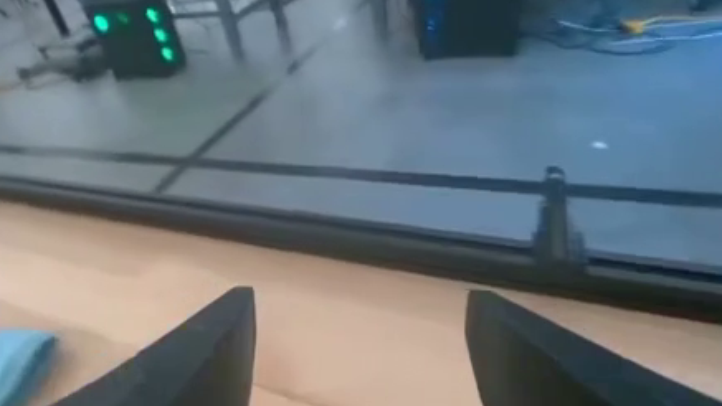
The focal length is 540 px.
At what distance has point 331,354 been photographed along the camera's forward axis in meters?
0.274

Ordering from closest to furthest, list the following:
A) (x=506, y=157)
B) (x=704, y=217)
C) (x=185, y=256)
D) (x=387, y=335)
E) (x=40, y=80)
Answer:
1. (x=387, y=335)
2. (x=185, y=256)
3. (x=704, y=217)
4. (x=506, y=157)
5. (x=40, y=80)

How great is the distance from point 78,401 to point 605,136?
2.012 m

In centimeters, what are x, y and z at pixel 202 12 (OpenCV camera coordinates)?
(-101.1, -120.8, 339.3)

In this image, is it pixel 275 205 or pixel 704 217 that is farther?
pixel 275 205

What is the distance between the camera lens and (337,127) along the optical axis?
2265 millimetres

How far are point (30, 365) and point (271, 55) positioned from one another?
3028 millimetres

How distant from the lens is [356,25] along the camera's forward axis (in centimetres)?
329.7

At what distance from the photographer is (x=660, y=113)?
192.6cm

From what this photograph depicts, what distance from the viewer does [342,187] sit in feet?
6.172

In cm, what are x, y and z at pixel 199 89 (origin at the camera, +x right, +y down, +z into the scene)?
(-89.3, -62.0, 292.3)

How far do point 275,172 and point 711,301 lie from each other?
1.868 m

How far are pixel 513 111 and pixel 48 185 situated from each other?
1896 mm

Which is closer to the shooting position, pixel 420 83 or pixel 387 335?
pixel 387 335

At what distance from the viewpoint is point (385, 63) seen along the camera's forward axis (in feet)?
9.005

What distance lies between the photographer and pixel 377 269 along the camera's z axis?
0.321m

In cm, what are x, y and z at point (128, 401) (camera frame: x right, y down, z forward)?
(-2.7, 2.3, 5.9)

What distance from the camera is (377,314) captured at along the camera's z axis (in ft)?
0.958

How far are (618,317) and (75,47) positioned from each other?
13.379ft

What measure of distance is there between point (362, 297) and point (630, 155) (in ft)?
5.540

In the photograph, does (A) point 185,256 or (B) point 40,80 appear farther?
(B) point 40,80

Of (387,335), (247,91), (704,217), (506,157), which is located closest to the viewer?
(387,335)

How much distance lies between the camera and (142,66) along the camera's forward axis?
3168 millimetres
